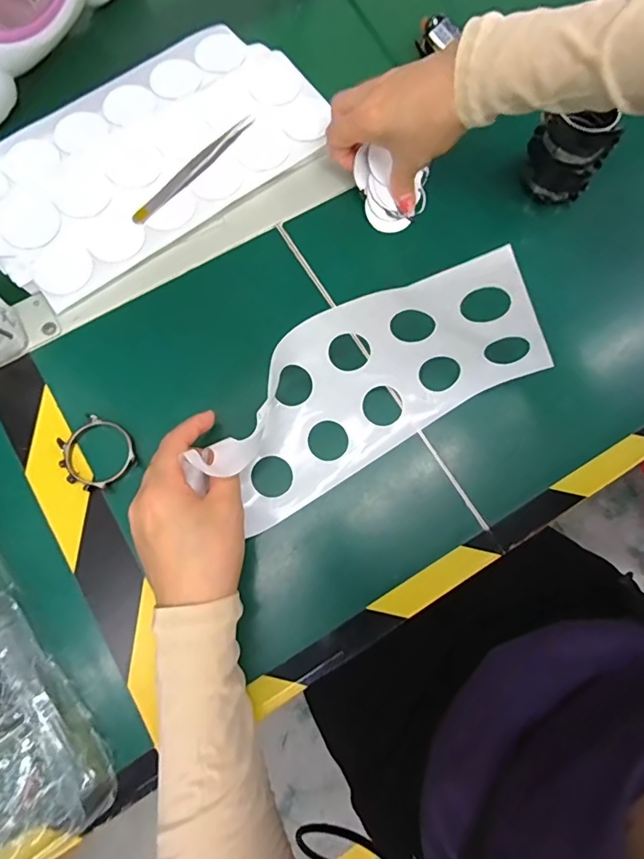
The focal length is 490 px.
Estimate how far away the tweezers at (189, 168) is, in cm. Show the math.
Edges: (135, 223), (250, 116)
Actual span parallel to the image plane ≈ 12.5 cm
Span in the image = √((250 - 135)² + (223 - 116)²) = 157 px
Distance = focal length · actual span / span in the image = 490 · 12.5 / 157 = 39.0 cm
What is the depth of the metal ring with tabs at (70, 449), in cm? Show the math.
Edges: (68, 481), (127, 430)
Actual span parallel to the image plane ≈ 5.3 cm
Span in the image = √((127 - 68)² + (481 - 430)²) = 78 px
Distance = focal length · actual span / span in the image = 490 · 5.3 / 78 = 33.3 cm
